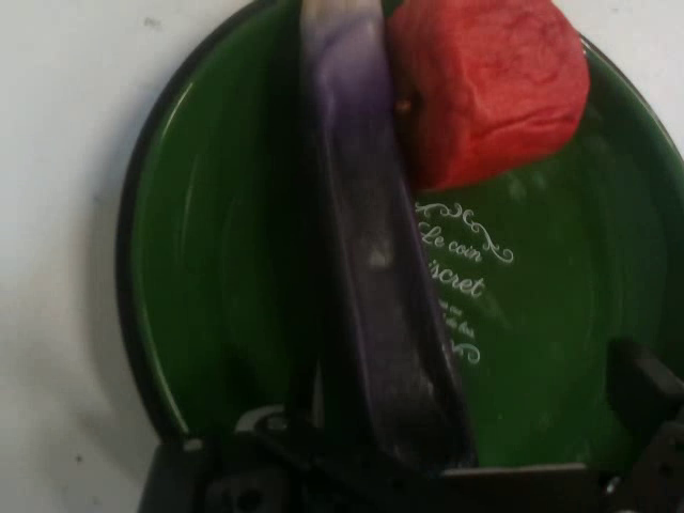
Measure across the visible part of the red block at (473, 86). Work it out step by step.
Physical size ≈ 6.3 cm
Edge pixels: (401, 98), (588, 68)
Apparent size = √((588 - 401)² + (98 - 68)²) = 189 px
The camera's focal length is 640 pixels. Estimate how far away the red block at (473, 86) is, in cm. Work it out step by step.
Distance = focal length · physical size / apparent size = 640 · 6.3 / 189 = 21.3 cm
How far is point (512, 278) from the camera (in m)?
0.266
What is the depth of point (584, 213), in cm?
28.4
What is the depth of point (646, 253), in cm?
28.2
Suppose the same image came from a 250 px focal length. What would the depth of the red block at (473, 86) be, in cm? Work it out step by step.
Distance = focal length · physical size / apparent size = 250 · 6.3 / 189 = 8.3 cm
